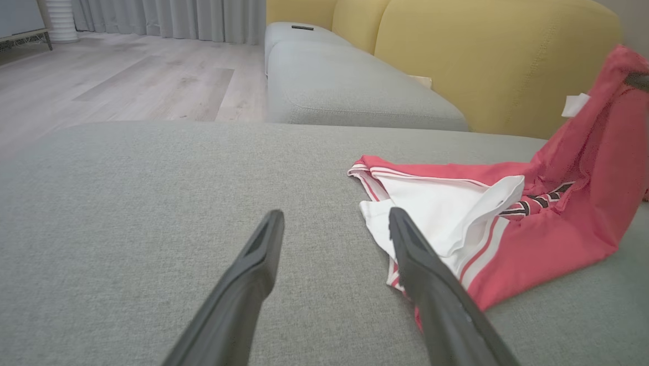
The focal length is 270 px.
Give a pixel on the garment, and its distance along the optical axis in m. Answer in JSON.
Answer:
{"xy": [533, 231], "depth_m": 0.260}

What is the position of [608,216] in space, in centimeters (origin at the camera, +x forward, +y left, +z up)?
(26.3, -30.3, -3.6)

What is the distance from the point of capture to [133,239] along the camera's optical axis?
0.218 meters

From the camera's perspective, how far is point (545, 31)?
62.6 centimetres

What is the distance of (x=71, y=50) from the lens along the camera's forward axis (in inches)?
89.68

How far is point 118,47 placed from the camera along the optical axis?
253.1cm

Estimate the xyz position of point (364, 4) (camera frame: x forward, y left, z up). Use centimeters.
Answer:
(177.0, -26.4, 116.1)

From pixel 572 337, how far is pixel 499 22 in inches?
33.34

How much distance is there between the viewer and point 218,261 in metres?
0.210

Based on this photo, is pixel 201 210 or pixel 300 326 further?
pixel 201 210

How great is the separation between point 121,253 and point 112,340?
6.9 centimetres

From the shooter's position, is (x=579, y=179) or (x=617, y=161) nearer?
(x=617, y=161)

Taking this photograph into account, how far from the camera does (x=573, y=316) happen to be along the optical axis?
206 millimetres

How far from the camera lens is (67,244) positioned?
0.688 feet

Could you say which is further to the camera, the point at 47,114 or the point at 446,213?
the point at 47,114

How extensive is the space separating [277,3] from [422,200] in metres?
2.927

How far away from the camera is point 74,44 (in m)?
2.461

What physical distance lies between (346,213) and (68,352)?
0.220 metres
